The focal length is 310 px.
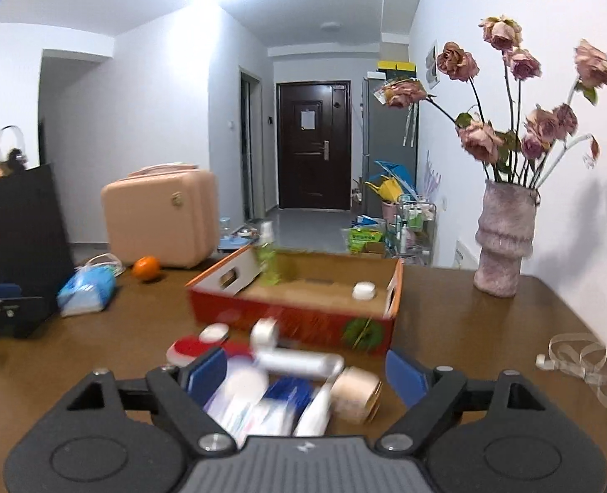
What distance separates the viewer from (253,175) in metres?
4.16

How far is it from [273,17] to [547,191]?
3640mm

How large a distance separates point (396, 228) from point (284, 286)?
1.96 metres

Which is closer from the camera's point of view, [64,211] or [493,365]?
[493,365]

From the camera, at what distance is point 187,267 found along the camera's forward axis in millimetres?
725

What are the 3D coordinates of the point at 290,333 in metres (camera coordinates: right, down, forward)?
(-0.020, 0.127, 0.440)

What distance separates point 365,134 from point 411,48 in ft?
4.23

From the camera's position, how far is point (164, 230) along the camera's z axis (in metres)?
0.69

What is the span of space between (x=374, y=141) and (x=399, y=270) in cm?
271.3

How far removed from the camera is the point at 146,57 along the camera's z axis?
2563mm

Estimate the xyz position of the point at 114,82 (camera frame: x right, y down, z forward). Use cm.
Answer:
(-215.3, -194.6, 269.5)

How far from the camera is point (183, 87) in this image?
8.599ft

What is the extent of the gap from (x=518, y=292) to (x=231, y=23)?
374.9 cm

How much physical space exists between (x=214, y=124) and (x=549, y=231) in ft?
9.69

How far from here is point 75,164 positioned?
308.2cm

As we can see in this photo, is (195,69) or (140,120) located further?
(140,120)

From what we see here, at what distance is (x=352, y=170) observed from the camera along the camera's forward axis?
475.2cm

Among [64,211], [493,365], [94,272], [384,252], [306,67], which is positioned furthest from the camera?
[306,67]

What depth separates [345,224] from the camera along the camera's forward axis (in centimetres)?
413.5

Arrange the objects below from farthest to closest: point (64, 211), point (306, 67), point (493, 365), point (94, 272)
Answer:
point (306, 67) → point (64, 211) → point (94, 272) → point (493, 365)

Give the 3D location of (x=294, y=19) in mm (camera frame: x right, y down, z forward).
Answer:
(-116, -2818, 3064)

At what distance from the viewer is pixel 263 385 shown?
0.34 metres
